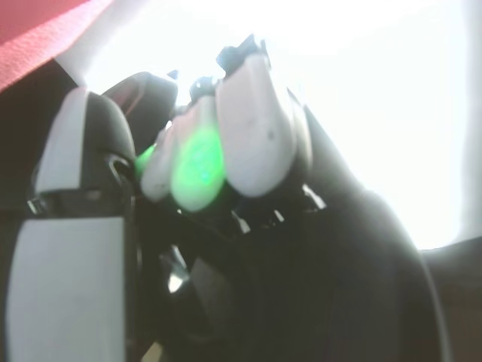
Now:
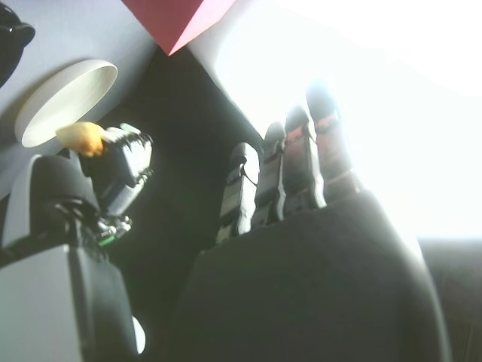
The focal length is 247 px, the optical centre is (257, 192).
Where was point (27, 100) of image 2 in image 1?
out of view
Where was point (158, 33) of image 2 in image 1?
out of view
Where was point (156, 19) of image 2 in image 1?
out of view
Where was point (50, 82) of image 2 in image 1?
out of view
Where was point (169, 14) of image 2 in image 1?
out of view
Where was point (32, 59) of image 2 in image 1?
out of view
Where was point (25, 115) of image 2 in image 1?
out of view
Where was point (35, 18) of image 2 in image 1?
out of view
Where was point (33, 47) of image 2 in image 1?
out of view
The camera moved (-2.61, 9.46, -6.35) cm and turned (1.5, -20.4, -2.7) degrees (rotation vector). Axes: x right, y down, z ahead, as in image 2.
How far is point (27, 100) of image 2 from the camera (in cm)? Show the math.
In image 1: out of view, so can't triangulate
Estimated depth: about 33.5 cm
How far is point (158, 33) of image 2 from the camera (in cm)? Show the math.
In image 1: out of view, so can't triangulate
Estimated depth: about 24.6 cm
